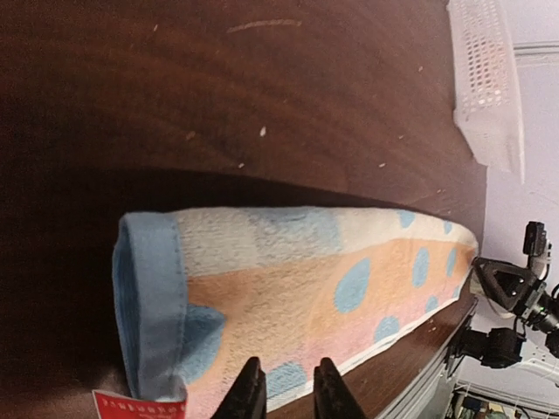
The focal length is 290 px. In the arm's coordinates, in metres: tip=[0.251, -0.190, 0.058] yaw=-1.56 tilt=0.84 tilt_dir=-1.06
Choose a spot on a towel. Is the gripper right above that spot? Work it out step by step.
Towel: pixel (220, 287)
Going straight down, the gripper lands at: (232, 337)
Error right in the image ≈ -0.010 m
Error up in the image ≈ 0.026 m
Image right, in the arm's axes = (cos(yaw), sin(yaw)) = (cos(-1.56), sin(-1.56)) = (0.011, -1.000)
Image up, in the arm's axes = (-sin(yaw), cos(yaw)) = (1.000, 0.011)
Move = error right × image right + error up × image up = -0.010 × (0.011, -1.000) + 0.026 × (1.000, 0.011) = (0.026, 0.010) m
New position = tip + move = (0.251, -0.190) + (0.026, 0.010) = (0.277, -0.180) m
Length of the move = √(0.026² + 0.010²) = 0.028 m
Lined up (within 0.02 m)? 0.028 ≥ 0.02, so no
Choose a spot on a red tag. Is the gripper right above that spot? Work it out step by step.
Red tag: pixel (113, 406)
Going straight down, the gripper lands at: (232, 337)
Error right in the image ≈ -0.057 m
Error up in the image ≈ -0.011 m
Image right, in the arm's axes = (cos(yaw), sin(yaw)) = (cos(-1.56), sin(-1.56)) = (0.011, -1.000)
Image up, in the arm's axes = (-sin(yaw), cos(yaw)) = (1.000, 0.011)
Move = error right × image right + error up × image up = -0.057 × (0.011, -1.000) + (-0.011) × (1.000, 0.011) = (-0.012, 0.057) m
New position = tip + move = (0.251, -0.190) + (-0.012, 0.057) = (0.239, -0.133) m
Length of the move = √((-0.012)² + 0.057²) = 0.058 m
Lined up (within 0.02 m)? 0.058 ≥ 0.02, so no
